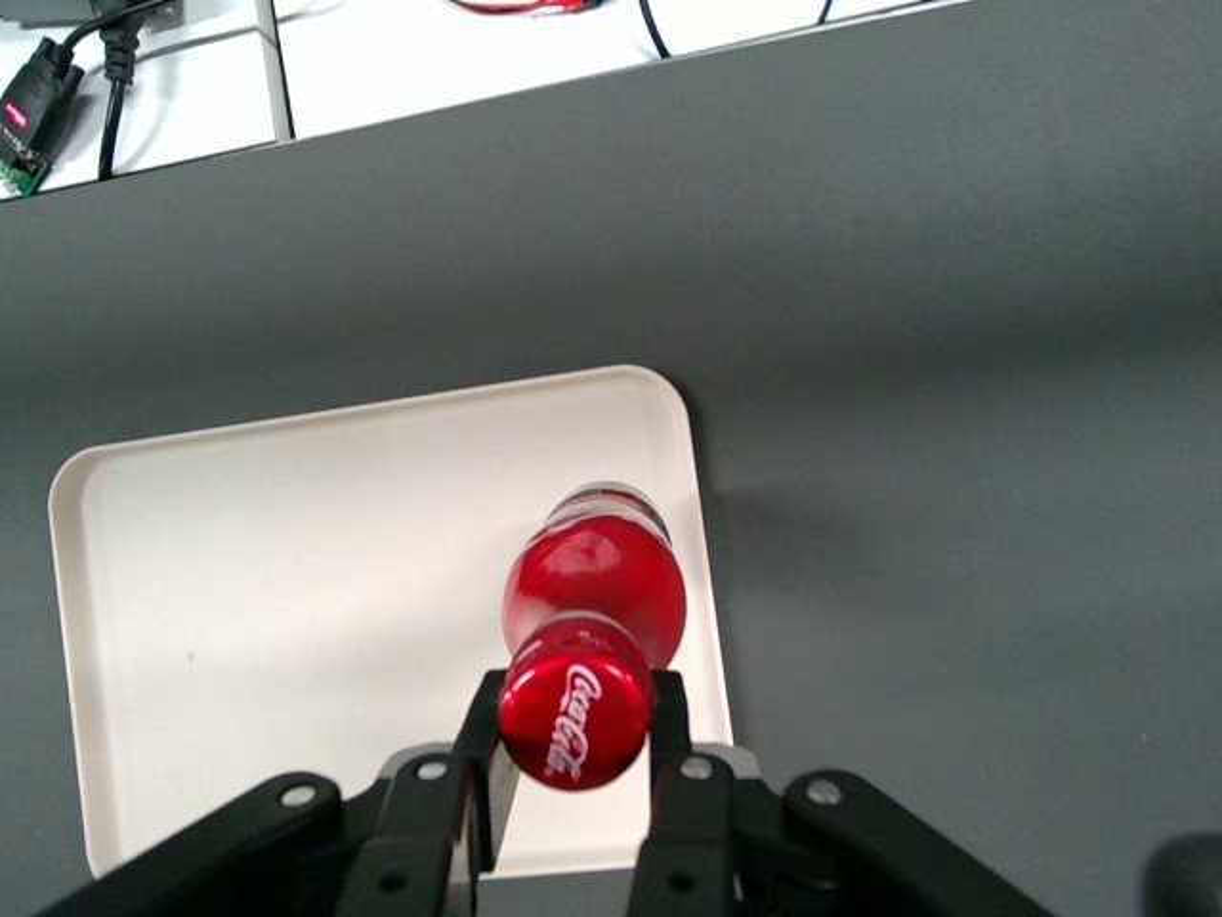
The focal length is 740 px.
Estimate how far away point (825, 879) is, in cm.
9.3
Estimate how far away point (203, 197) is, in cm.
42.8
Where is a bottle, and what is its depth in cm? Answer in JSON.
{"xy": [592, 616], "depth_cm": 13.7}
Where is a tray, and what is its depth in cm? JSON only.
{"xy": [281, 583], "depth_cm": 42.2}
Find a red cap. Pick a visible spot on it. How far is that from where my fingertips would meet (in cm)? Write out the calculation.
Where the fingertips would meet: pixel (573, 712), depth ≈ 15.5 cm
Red cap: pixel (579, 682), depth ≈ 12.4 cm
Ahead = object depth - fingertip depth = 12.4 - 15.5 = -3.1 cm
Right of the fingertips ≈ 0.3 cm
Down from the fingertips ≈ -1.6 cm
Straight-line distance = √(ahead² + right² + down²) = √((-3.1)² + 0.3² + (-1.6)²) = 3.5 cm
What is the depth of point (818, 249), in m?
0.395
